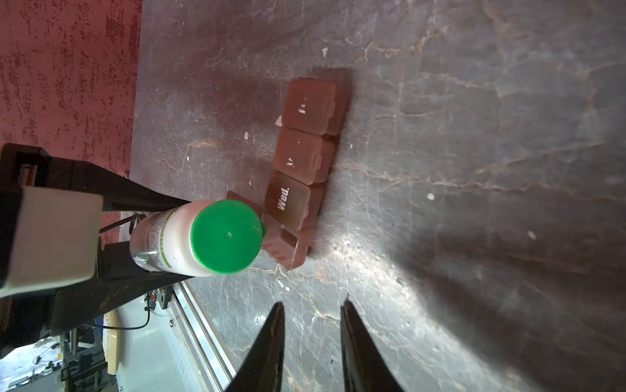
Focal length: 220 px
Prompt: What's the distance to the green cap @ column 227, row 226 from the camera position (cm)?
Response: 13cm

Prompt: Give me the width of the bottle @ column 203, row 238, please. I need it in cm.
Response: 4cm

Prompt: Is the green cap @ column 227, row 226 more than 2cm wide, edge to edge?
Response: Yes

